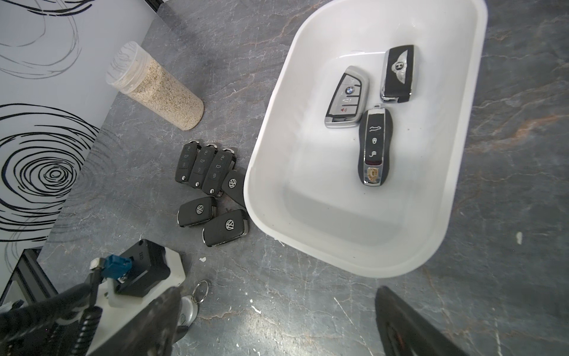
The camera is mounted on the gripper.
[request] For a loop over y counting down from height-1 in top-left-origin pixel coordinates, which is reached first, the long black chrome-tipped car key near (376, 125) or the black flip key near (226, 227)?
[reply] the black flip key
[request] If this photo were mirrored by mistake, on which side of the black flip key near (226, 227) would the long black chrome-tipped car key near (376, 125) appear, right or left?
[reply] left
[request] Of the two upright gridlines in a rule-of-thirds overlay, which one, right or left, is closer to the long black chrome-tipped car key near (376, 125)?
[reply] right
